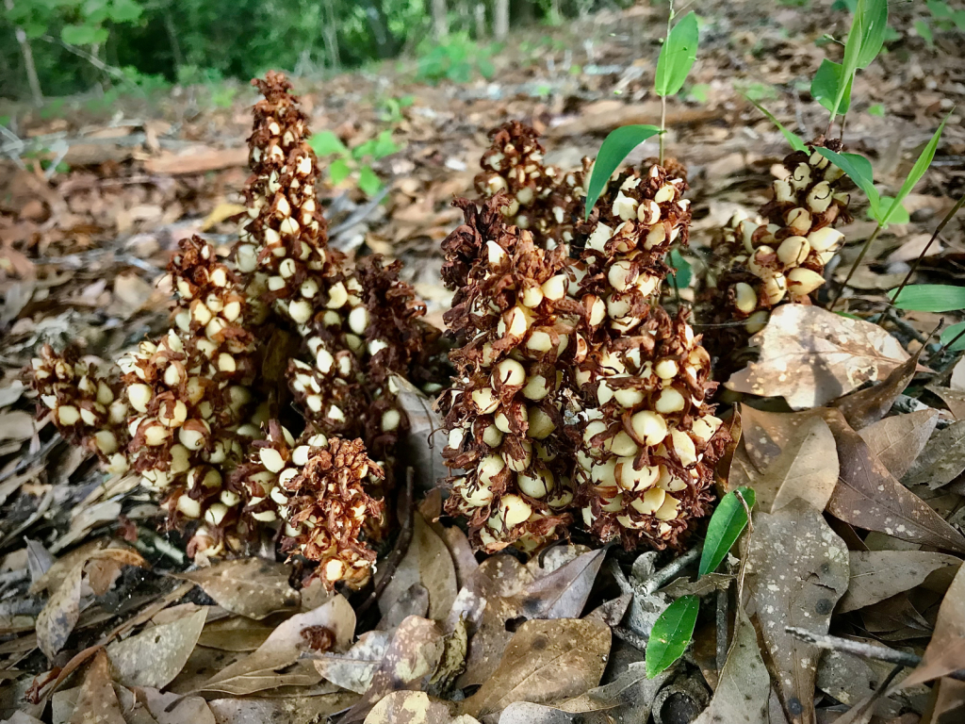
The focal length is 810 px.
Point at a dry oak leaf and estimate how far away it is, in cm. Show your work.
Pixel: (815, 356)
Opposite edges: (730, 377), (900, 345)
Size in pixels = sqrt((900 - 730)**2 + (377 - 345)**2) = 173 px
Real size ~ 5.5 cm
Distance = focal length * real size / size in pixels = 810 * 5.5 / 173 = 25.8 cm
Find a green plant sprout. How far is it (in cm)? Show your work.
Pixel: (354, 158)
Opposite edges: (309, 145), (396, 152)
Size in pixels = sqrt((396 - 309)**2 + (152 - 145)**2) = 87 px
Real size ~ 6.4 cm
Distance = focal length * real size / size in pixels = 810 * 6.4 / 87 = 59.6 cm
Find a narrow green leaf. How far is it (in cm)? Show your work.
Pixel: (917, 170)
Opposite edges: (883, 224), (951, 112)
Size in pixels = sqrt((951 - 883)**2 + (224 - 112)**2) = 131 px
Real size ~ 3.9 cm
Distance = focal length * real size / size in pixels = 810 * 3.9 / 131 = 24.1 cm
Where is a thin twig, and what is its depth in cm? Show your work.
Pixel: (400, 543)
Opposite edges: (361, 614), (413, 469)
Size in pixels = sqrt((413 - 361)**2 + (614 - 469)**2) = 154 px
Real size ~ 5.2 cm
Distance = focal length * real size / size in pixels = 810 * 5.2 / 154 = 27.4 cm
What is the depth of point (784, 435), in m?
0.247
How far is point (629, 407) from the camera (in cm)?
19.6
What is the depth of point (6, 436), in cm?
35.8
